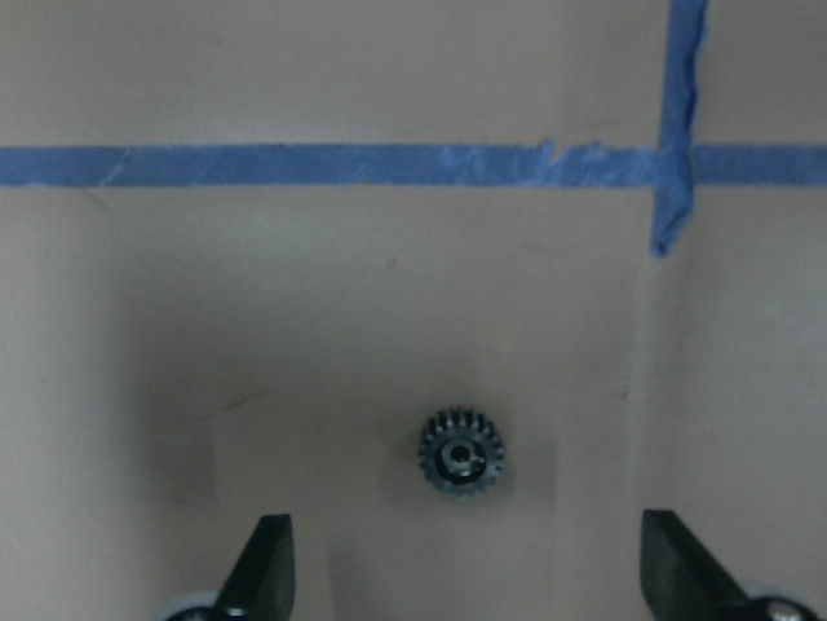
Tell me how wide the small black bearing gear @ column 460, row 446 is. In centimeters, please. That'd be about 2.1 cm.
